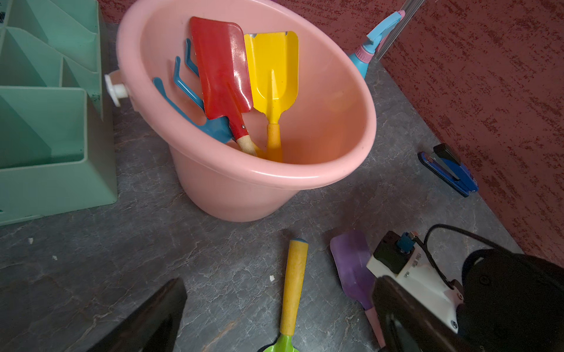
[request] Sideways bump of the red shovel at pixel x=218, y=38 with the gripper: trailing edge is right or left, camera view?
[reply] Right
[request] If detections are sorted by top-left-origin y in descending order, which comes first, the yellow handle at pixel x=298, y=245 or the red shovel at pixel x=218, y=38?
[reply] The yellow handle
